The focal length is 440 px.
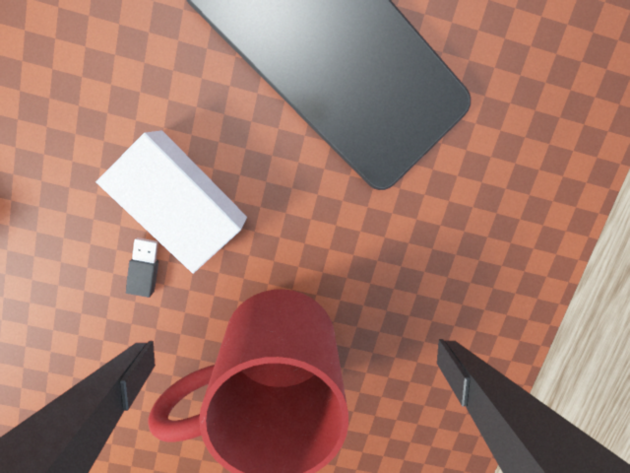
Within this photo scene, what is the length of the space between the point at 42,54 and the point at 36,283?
0.13 m

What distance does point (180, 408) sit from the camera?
0.934 ft

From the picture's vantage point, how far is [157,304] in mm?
265

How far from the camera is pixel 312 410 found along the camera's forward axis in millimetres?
247

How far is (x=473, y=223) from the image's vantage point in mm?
259

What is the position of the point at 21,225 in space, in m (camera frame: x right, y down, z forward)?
(-0.166, -0.006, 0.248)

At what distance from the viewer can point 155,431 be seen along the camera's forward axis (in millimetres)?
216

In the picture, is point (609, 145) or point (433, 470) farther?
point (433, 470)

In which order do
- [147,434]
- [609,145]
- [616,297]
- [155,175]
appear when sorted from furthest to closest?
[616,297], [147,434], [609,145], [155,175]

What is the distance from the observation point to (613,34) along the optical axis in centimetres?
23.3

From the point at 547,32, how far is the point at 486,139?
0.202ft

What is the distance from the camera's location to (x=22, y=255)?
253 millimetres

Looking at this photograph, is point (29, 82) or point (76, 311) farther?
point (76, 311)

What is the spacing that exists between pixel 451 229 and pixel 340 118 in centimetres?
9.3

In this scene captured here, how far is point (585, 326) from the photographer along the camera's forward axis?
1.30 m

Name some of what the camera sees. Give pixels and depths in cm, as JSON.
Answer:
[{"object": "USB stick", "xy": [143, 268], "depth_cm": 24.8}, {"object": "mug", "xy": [266, 397], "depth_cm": 26.6}, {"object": "phone", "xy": [348, 76], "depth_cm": 22.6}, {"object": "box", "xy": [172, 199], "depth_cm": 21.8}]

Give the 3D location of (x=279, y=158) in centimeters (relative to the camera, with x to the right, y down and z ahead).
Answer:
(-2.0, -4.3, 24.4)
